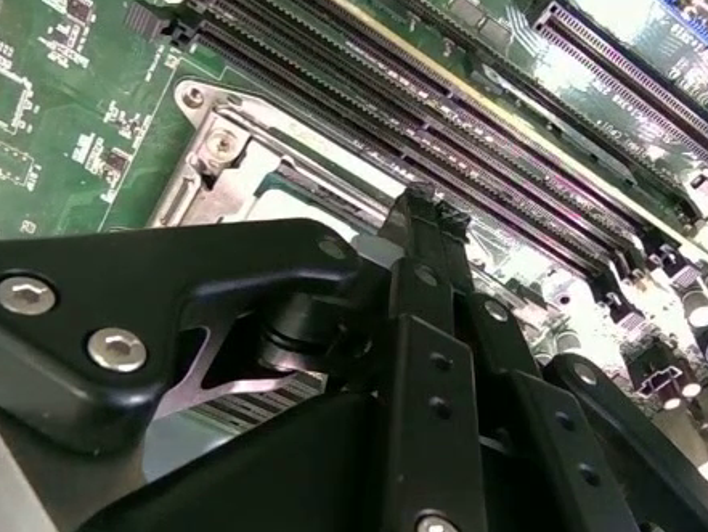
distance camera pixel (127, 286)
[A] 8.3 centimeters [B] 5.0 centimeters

A

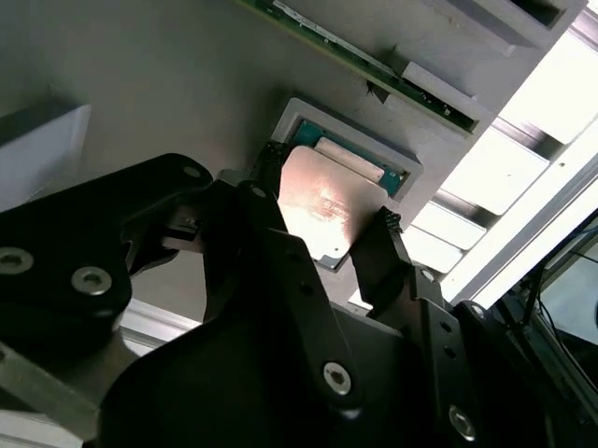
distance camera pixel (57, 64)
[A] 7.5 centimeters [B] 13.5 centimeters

B

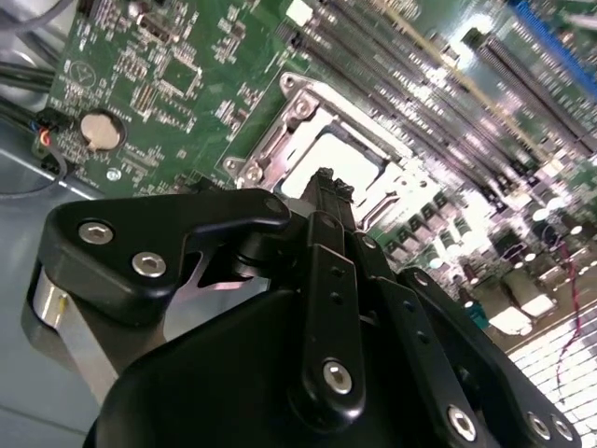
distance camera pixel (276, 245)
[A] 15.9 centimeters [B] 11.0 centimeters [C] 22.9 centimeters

B

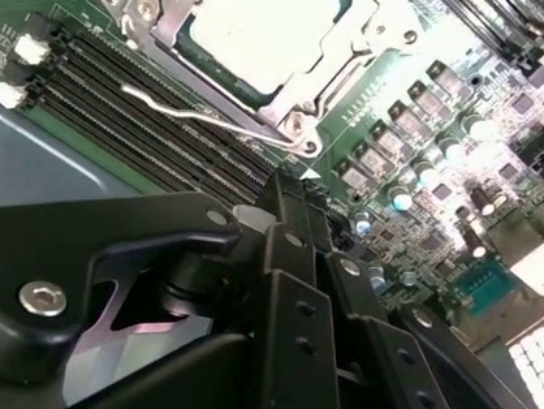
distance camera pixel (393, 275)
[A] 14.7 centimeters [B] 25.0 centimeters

B

